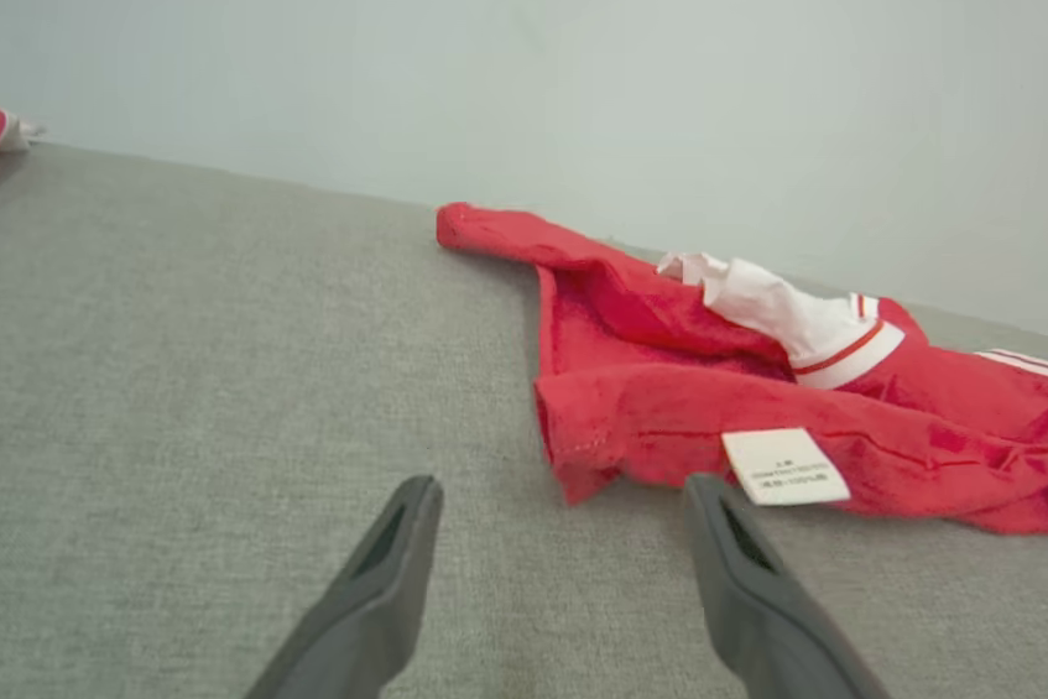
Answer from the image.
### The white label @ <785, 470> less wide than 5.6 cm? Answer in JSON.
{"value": true}

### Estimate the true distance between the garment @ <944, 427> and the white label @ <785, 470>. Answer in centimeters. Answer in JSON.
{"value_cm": 11.6}

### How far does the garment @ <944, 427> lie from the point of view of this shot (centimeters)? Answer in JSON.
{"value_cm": 23.6}

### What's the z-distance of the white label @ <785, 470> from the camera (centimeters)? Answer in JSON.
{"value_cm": 16.5}

